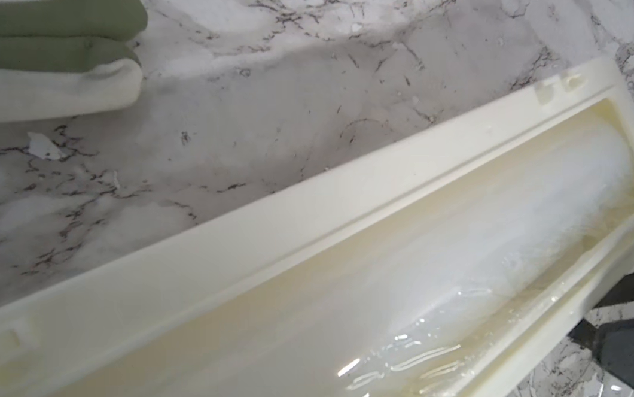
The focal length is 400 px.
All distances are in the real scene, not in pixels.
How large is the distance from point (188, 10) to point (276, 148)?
0.076 meters

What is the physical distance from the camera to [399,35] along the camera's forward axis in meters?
0.262

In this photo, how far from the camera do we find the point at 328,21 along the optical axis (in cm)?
24.0

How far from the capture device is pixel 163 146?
0.185m

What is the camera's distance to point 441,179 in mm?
160

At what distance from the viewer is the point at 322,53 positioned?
23.3 cm

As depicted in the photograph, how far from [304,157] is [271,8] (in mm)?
81

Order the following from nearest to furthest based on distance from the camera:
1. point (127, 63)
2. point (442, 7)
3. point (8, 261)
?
point (8, 261)
point (127, 63)
point (442, 7)

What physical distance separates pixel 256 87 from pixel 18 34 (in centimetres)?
9.6

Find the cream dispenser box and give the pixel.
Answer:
[132,347]

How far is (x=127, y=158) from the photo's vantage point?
7.00 inches

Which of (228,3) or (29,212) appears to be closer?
(29,212)

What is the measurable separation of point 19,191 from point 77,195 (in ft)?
0.061

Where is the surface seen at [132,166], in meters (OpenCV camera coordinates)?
(-0.078, -0.012, 0.178)

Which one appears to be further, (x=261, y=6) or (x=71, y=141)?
(x=261, y=6)

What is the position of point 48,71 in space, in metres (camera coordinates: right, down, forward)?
(-0.104, -0.046, 0.165)

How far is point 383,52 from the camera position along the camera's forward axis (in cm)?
25.2

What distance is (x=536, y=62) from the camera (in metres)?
0.316
